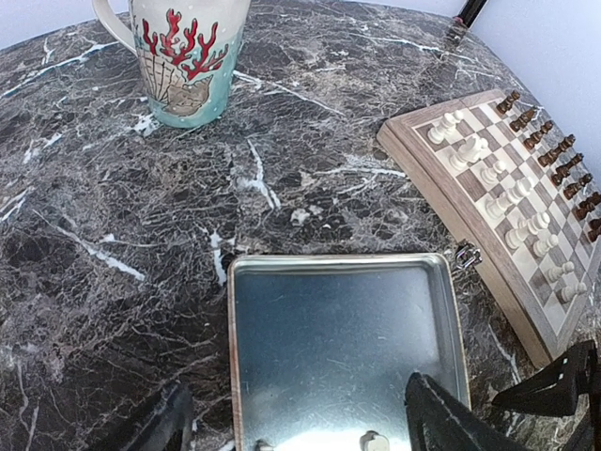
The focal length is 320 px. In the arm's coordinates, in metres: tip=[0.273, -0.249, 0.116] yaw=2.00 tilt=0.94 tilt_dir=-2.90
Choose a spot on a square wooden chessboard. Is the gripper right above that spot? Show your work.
Square wooden chessboard: pixel (543, 321)
Going straight down, the gripper lands at: (258, 391)
Gap right in the picture ≈ 0.252 m
Gap up in the picture ≈ 0.032 m
Picture right, in the arm's axes = (cos(yaw), sin(yaw)) = (cos(2.00), sin(2.00)) = (-0.416, 0.909)
Picture up, in the arm's axes = (-sin(yaw), cos(yaw)) = (-0.909, -0.416)
Move = gap right × picture right + gap up × picture up = 0.252 × (-0.416, 0.909) + 0.032 × (-0.909, -0.416) = (-0.134, 0.216) m
New position = tip + move = (0.273, -0.249) + (-0.134, 0.216) = (0.139, -0.033) m
Length of the move = √((-0.134)² + 0.216²) = 0.254 m
Lined up (within 0.02 m)? 0.254 ≥ 0.02, so no
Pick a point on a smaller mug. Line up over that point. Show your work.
Smaller mug: pixel (184, 41)
Going straight down, the gripper lands at: (258, 391)
Gap right in the picture ≈ -0.071 m
Gap up in the picture ≈ 0.196 m
Picture right, in the arm's axes = (cos(yaw), sin(yaw)) = (cos(2.00), sin(2.00)) = (-0.416, 0.909)
Picture up, in the arm's axes = (-sin(yaw), cos(yaw)) = (-0.909, -0.416)
Move = gap right × picture right + gap up × picture up = -0.071 × (-0.416, 0.909) + 0.196 × (-0.909, -0.416) = (-0.149, -0.146) m
New position = tip + move = (0.273, -0.249) + (-0.149, -0.146) = (0.124, -0.395) m
Length of the move = √((-0.149)² + (-0.146)²) = 0.209 m
Lined up to begin with (within 0.02 m)? 0.209 ≥ 0.02, so no
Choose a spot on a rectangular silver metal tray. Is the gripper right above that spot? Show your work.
Rectangular silver metal tray: pixel (332, 333)
Going straight down, the gripper lands at: (258, 391)
Gap right in the picture ≈ 0.051 m
Gap up in the picture ≈ 0.039 m
Picture right, in the arm's axes = (cos(yaw), sin(yaw)) = (cos(2.00), sin(2.00)) = (-0.416, 0.909)
Picture up, in the arm's axes = (-sin(yaw), cos(yaw)) = (-0.909, -0.416)
Move = gap right × picture right + gap up × picture up = 0.051 × (-0.416, 0.909) + 0.039 × (-0.909, -0.416) = (-0.057, 0.030) m
New position = tip + move = (0.273, -0.249) + (-0.057, 0.030) = (0.216, -0.219) m
Length of the move = √((-0.057)² + 0.030²) = 0.064 m
Lined up (within 0.02 m)? 0.064 ≥ 0.02, so no
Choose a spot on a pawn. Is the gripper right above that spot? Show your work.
Pawn: pixel (556, 272)
Going straight down, the gripper lands at: (258, 391)
Gap right in the picture ≈ 0.284 m
Gap up in the picture ≈ 0.077 m
Picture right, in the arm's axes = (cos(yaw), sin(yaw)) = (cos(2.00), sin(2.00)) = (-0.416, 0.909)
Picture up, in the arm's axes = (-sin(yaw), cos(yaw)) = (-0.909, -0.416)
Move = gap right × picture right + gap up × picture up = 0.284 × (-0.416, 0.909) + 0.077 × (-0.909, -0.416) = (-0.188, 0.226) m
New position = tip + move = (0.273, -0.249) + (-0.188, 0.226) = (0.085, -0.023) m
Length of the move = √((-0.188)² + 0.226²) = 0.294 m
Lined up (within 0.02 m)? 0.294 ≥ 0.02, so no
